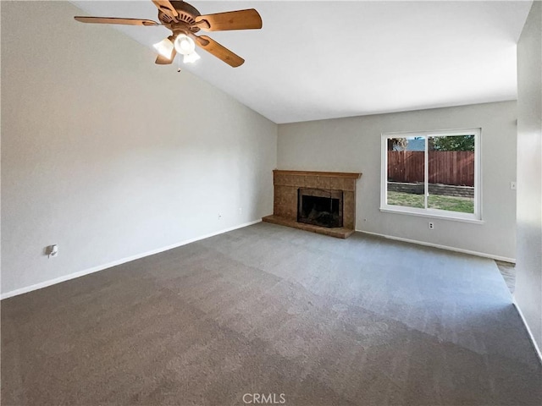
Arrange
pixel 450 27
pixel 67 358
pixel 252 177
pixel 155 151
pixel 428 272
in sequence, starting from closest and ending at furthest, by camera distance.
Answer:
pixel 67 358 < pixel 450 27 < pixel 428 272 < pixel 155 151 < pixel 252 177

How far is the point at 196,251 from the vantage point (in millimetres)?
4066

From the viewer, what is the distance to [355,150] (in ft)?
16.8

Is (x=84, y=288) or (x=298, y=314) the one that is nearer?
(x=298, y=314)

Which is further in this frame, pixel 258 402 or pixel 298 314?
pixel 298 314

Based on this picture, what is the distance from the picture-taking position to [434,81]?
130 inches

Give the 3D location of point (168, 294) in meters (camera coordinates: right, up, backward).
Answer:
(-1.09, -0.98, -2.73)

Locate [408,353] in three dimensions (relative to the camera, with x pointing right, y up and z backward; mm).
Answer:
(1006, -1105, -1868)

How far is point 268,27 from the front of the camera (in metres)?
2.81

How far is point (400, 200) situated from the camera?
15.7ft

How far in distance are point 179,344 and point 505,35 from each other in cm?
388

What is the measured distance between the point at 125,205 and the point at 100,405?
2.64 metres

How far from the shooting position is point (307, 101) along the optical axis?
15.1 feet

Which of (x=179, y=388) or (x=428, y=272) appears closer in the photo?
(x=179, y=388)

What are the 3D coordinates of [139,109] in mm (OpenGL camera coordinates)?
(-1886, 1340, -3658)

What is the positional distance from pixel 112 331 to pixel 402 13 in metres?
3.70

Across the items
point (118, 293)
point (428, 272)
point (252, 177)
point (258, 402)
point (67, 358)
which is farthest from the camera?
point (252, 177)

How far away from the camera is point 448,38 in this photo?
97.2 inches

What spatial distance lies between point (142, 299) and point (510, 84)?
16.3ft

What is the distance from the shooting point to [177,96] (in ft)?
13.5

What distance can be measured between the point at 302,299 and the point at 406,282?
1347mm

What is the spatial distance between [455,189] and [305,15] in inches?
141

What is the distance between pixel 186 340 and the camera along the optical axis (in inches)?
79.6
